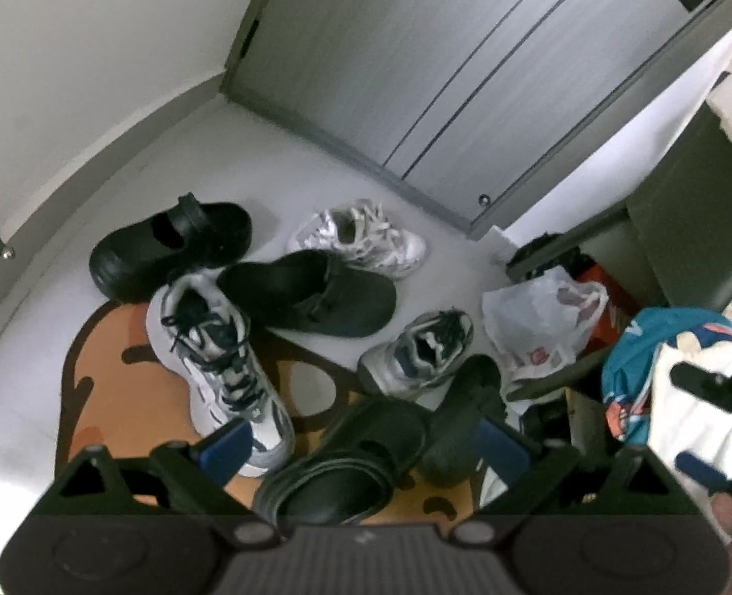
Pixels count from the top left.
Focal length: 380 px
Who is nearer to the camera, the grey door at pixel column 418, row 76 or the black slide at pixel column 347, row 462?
I'd say the black slide.
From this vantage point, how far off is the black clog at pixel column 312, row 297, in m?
Approximately 0.472 m.
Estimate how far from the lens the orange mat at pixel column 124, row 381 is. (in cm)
It's roughly 36.4 cm from the lens.
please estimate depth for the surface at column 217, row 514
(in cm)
That's 6.1 cm.
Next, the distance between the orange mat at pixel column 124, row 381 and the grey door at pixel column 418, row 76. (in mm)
They're about 722 mm apart.
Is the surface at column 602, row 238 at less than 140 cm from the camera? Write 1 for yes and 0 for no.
1
